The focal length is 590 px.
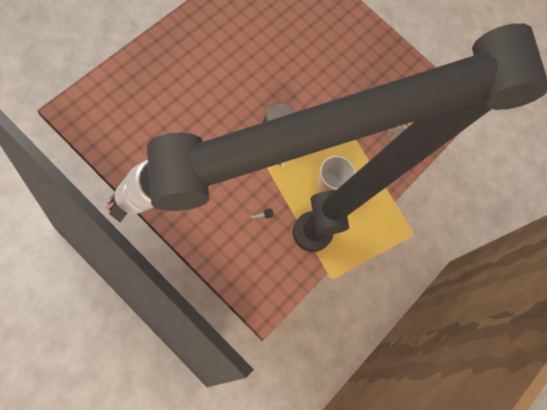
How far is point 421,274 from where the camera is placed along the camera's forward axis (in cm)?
226.8

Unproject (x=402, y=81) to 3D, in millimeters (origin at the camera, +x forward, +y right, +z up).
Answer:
(706, 154, 148)

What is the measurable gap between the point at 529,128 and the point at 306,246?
5.408 ft

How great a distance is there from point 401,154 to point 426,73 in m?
0.228

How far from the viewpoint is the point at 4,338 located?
1.935 metres

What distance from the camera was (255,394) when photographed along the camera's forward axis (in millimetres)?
2022

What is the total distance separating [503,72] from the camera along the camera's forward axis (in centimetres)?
68.8

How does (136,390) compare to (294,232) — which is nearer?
(294,232)

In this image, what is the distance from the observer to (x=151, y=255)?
2.107m

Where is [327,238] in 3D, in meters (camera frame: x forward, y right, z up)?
(1.368, 0.126, -0.079)

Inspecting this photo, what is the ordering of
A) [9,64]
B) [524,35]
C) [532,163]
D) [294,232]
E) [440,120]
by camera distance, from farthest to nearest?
[532,163] > [9,64] > [294,232] > [440,120] > [524,35]

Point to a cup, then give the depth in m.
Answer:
[334,173], 1.450 m

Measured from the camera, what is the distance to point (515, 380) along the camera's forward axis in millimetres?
1046

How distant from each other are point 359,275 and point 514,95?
61.78 inches

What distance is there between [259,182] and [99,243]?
401 mm

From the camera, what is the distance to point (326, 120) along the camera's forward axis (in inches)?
27.51

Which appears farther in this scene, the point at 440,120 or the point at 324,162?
the point at 324,162

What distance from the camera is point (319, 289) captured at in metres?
2.178
